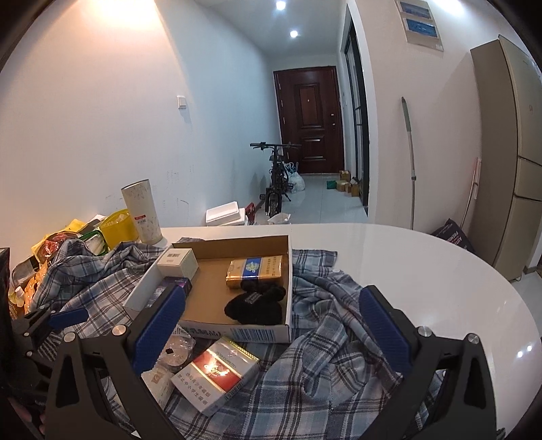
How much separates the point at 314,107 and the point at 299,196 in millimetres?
1936

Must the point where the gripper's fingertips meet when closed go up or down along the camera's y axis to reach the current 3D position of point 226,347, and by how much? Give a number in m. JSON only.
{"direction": "down", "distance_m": 0.099}

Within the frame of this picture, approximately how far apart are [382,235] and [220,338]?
38.7 centimetres

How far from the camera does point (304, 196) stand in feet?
9.893

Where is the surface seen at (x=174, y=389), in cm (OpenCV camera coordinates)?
(-10.9, 18.7, 16.3)

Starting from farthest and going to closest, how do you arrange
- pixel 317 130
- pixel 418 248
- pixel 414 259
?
pixel 317 130 → pixel 418 248 → pixel 414 259

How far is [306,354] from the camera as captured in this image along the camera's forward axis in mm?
185

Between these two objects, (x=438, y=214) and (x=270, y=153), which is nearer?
(x=438, y=214)

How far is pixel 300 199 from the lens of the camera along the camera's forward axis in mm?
2903

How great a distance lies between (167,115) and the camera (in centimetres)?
105.2

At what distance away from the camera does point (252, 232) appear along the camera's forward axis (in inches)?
20.02

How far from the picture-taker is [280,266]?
315 mm

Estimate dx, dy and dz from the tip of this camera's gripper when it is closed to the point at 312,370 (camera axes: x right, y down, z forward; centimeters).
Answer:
(4.0, 10.5, 3.6)

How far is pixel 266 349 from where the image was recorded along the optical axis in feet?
0.709

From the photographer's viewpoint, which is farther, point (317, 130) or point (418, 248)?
point (317, 130)

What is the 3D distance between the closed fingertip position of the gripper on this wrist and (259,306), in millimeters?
117

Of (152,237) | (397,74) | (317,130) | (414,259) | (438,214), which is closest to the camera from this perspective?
(414,259)

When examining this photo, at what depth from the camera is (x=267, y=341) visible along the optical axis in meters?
0.218

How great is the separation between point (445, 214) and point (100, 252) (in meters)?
2.012

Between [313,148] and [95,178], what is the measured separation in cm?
381.7

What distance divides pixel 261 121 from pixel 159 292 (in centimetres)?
298.3

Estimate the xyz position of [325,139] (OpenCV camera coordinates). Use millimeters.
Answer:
(1068, -1688, 3711)

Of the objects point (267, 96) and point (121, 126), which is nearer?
point (121, 126)

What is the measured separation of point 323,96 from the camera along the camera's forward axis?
3.322 m

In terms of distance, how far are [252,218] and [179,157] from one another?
871 millimetres

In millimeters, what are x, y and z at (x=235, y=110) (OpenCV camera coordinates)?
(-371, -1229, 1952)

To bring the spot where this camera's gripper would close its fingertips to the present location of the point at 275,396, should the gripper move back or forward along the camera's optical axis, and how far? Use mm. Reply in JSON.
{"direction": "forward", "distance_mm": 22}
